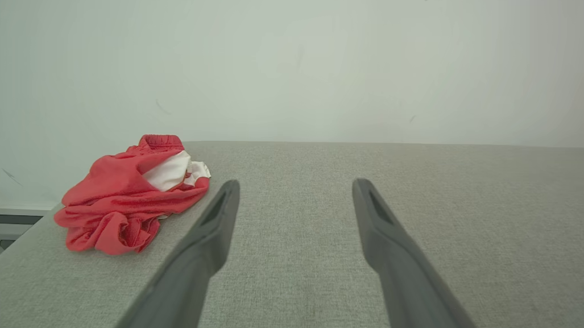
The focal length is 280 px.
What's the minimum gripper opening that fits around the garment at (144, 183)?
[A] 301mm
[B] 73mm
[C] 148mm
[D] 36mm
[C] 148mm

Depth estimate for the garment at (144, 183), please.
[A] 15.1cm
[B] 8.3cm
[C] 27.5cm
[C] 27.5cm

